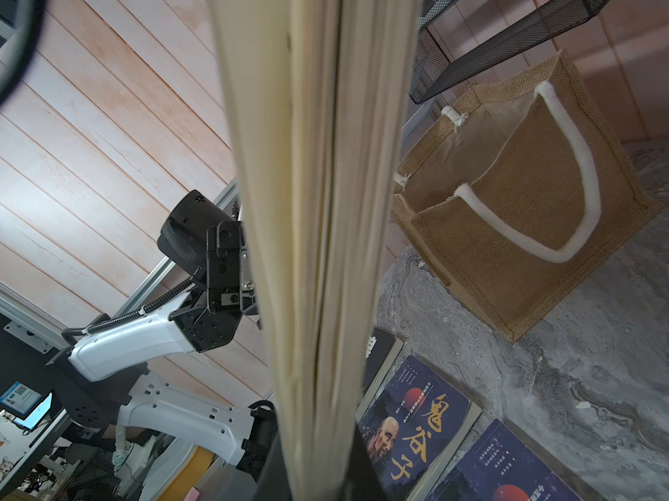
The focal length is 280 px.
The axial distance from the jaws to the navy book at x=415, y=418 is 206 millimetres.
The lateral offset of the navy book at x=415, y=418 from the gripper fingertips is 139 millimetres right.
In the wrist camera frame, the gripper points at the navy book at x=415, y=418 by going down.
